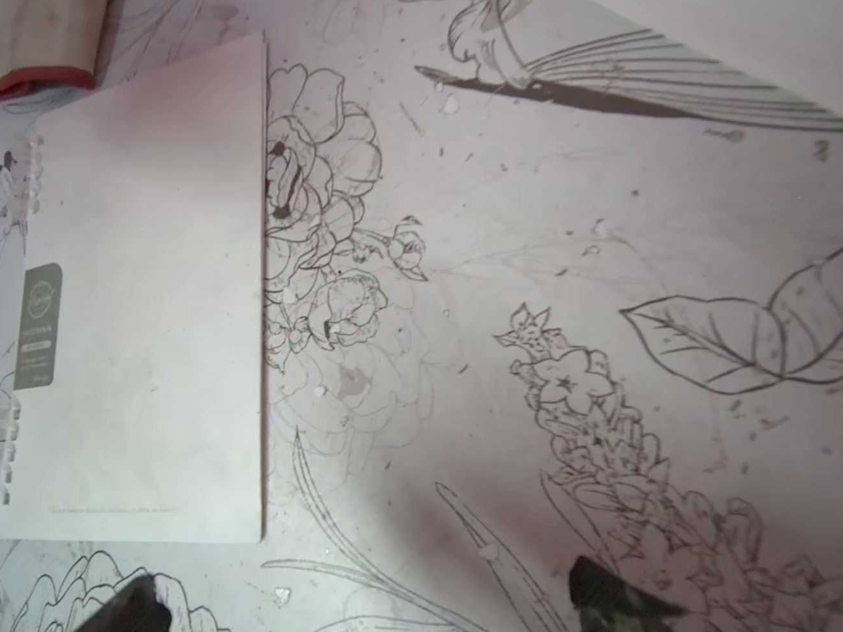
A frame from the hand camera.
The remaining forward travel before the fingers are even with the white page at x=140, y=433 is 9.4 cm.
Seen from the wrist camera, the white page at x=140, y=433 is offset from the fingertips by 10.2 cm to the left.
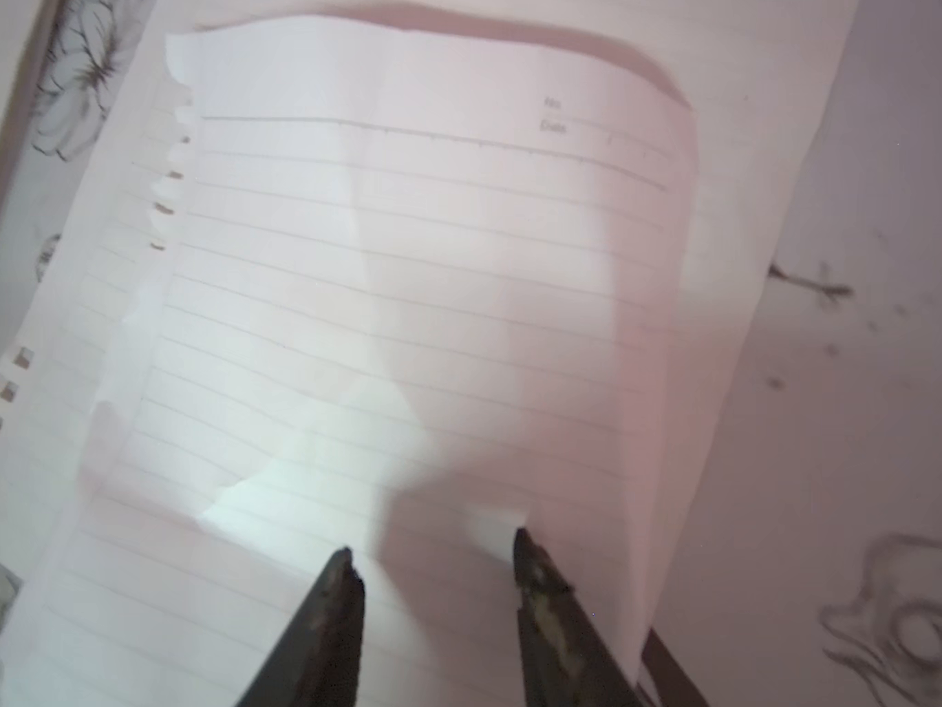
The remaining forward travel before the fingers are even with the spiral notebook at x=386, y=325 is 3.5 cm.
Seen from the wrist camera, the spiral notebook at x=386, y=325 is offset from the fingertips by 1.3 cm to the left.
